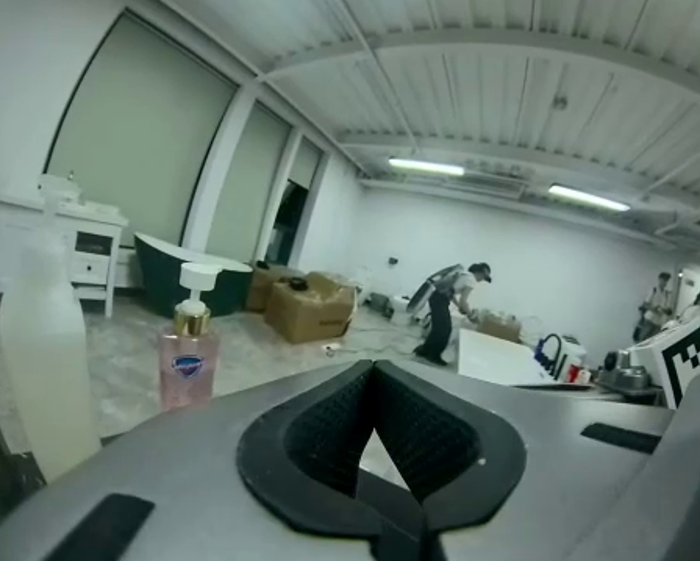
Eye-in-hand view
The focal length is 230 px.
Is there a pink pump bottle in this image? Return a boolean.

True

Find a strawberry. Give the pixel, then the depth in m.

Not in this picture.

